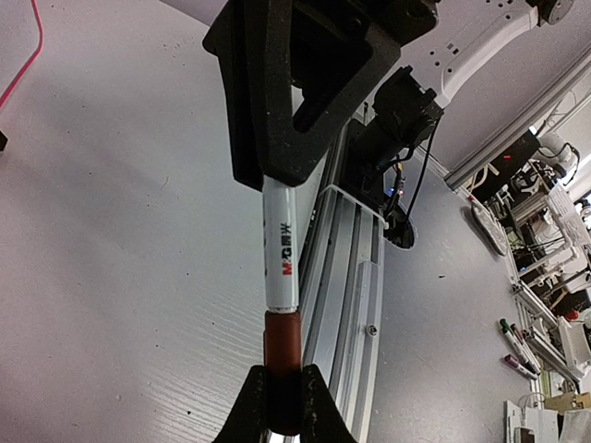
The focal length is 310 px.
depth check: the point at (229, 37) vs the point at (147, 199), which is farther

point at (147, 199)

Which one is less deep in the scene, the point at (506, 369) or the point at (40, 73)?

point at (40, 73)

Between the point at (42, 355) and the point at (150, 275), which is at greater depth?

point at (150, 275)

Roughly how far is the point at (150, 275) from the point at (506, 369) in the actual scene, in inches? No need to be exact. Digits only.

21

